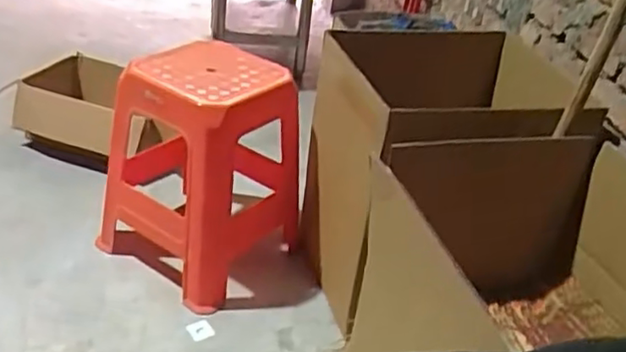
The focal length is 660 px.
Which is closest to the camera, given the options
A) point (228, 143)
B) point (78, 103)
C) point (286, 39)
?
point (228, 143)

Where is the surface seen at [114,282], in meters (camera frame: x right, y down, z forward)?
(-0.446, 0.238, 1.478)

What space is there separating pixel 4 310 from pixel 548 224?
1106mm

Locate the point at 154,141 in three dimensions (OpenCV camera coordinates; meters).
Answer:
(-0.403, -0.087, 1.671)

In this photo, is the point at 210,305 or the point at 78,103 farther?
the point at 78,103

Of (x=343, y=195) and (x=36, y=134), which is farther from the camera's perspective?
(x=36, y=134)

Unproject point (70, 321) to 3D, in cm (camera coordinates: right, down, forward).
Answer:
(-50.0, 30.1, 135.8)

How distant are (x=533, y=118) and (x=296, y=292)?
683 millimetres

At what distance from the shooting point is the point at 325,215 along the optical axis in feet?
5.087

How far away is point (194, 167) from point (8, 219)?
0.542 metres

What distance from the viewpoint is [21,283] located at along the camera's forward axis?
142.9cm

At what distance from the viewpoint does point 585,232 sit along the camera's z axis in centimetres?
113.4

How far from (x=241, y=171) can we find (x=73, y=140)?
509 millimetres

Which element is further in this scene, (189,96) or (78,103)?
(78,103)

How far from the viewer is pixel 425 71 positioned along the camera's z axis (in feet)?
5.366

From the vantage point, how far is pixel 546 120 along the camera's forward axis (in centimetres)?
117.3

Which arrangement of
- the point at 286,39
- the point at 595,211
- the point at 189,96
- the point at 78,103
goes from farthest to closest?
the point at 286,39 → the point at 78,103 → the point at 189,96 → the point at 595,211

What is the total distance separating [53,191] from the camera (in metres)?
1.774

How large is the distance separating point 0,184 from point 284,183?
781 millimetres

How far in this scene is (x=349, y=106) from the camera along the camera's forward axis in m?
1.533

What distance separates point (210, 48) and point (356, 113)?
366 millimetres

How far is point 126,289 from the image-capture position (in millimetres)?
1459

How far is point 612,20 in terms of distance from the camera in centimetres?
113.8
